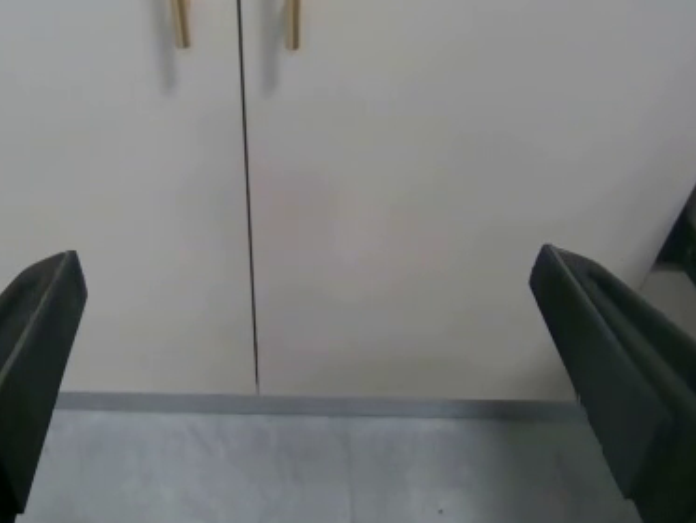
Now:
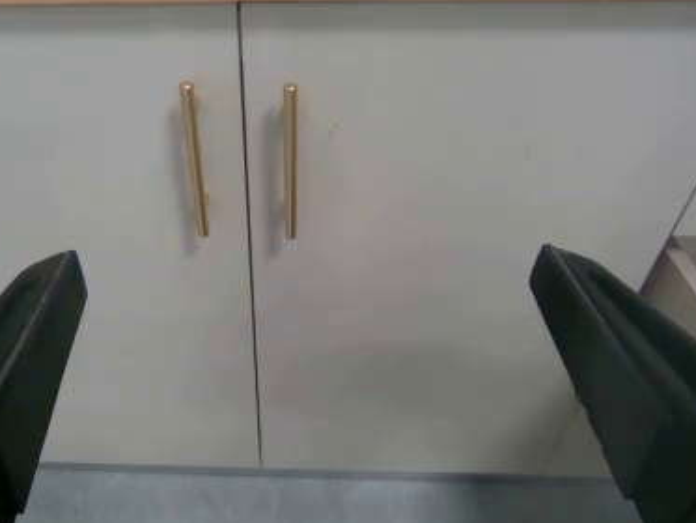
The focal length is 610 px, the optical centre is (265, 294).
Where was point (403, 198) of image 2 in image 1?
[434, 0]
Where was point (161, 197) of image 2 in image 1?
[131, 0]
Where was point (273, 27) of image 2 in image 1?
out of view
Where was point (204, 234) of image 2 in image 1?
[184, 46]
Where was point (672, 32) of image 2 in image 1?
out of view
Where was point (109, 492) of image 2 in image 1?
[84, 429]
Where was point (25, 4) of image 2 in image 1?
out of view
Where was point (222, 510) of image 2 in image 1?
[214, 449]
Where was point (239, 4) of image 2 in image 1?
out of view
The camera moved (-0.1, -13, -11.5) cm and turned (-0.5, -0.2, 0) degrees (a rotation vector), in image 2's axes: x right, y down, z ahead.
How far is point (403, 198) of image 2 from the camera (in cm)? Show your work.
Match in image 1: (434, 0)
Lens distortion: small
Corrected for the turn = (434, 0) rotated by (0.5, 0.2, 0) degrees = (437, -7)
Shift in y = -7 - 198 = -205 px
Pixels from centre = -7 - 294 = -301 px
Depth = (focal length * move down - pixels from centre * move ahead) / shift = (610 * (-13) - (-301) * (-11.5)) / (-205) = (-7930 - 3461.5) / (-205) = -11391.5 / (-205) = 55.6 cm
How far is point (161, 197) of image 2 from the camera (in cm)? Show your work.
Match in image 1: (131, 0)
Lens distortion: small
Corrected for the turn = (131, 0) rotated by (0.5, 0.2, 0) degrees = (133, -6)
Shift in y = -6 - 197 = -203 px
Pixels from centre = -6 - 294 = -300 px
Depth = (focal length * move down - pixels from centre * move ahead) / shift = (610 * (-13) - (-300) * (-11.5)) / (-203) = (-7930 - 3450) / (-203) = -11380 / (-203) = 56.1 cm
